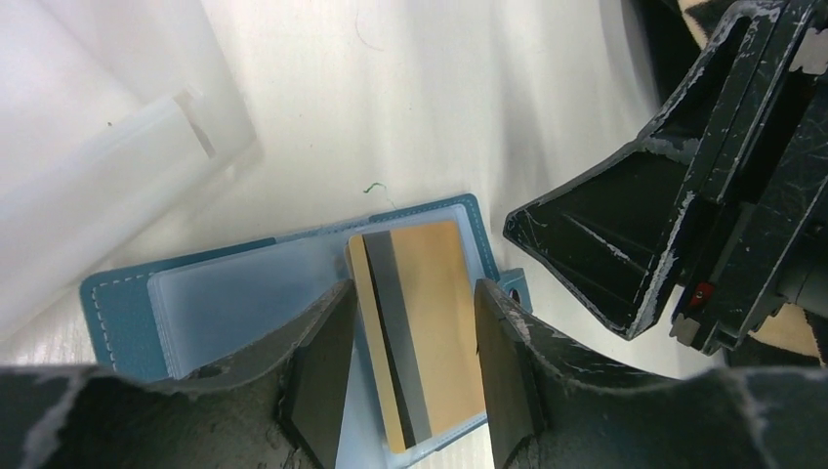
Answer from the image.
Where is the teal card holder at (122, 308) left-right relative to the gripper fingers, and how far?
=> Left 8.2 cm.
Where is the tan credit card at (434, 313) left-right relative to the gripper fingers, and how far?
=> Right 0.8 cm.
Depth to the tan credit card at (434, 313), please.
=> Around 18.0 cm.
